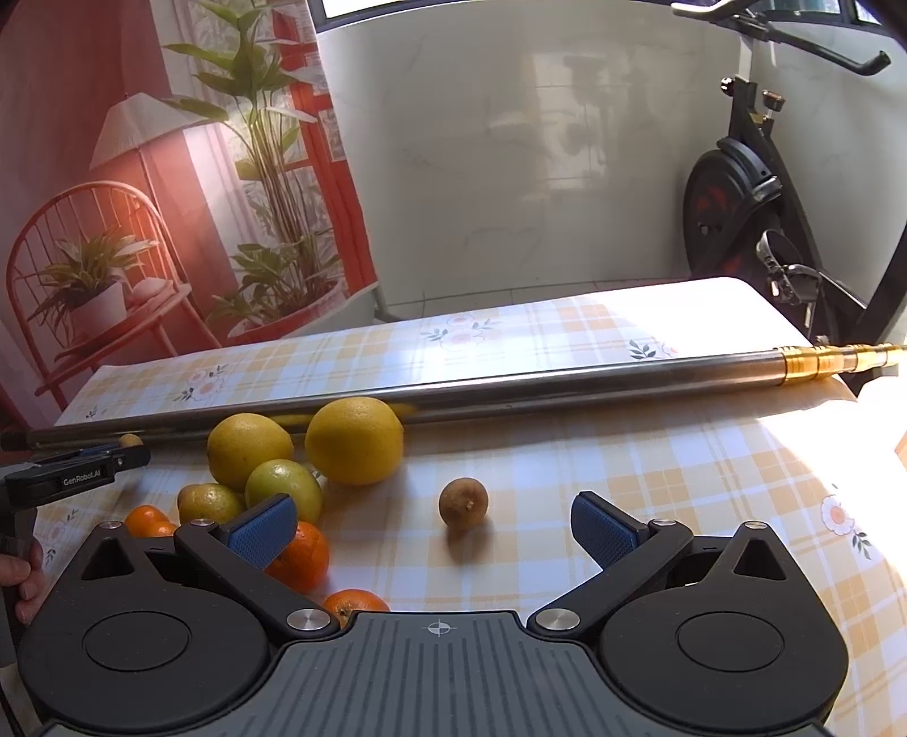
Taking error as where the robot ended minus where it should be, in image x increasing rightward: if it should be at the green fruit at <275, 477> but ended at the exercise bike at <744, 218>, is the error negative or positive? -> positive
On a slide of this picture viewed from its printed side, which way from the brown fruit at <464, 497> is the green fruit at <275, 477>, right or left? -> left
Would the exercise bike at <744, 218> be in the half of this photo touching the neighbouring image if the neighbour went on the left? -> no
Reading the photo row by row from the top, which of the exercise bike at <744, 218> or the green fruit at <275, 477> would you reach first? -> the exercise bike
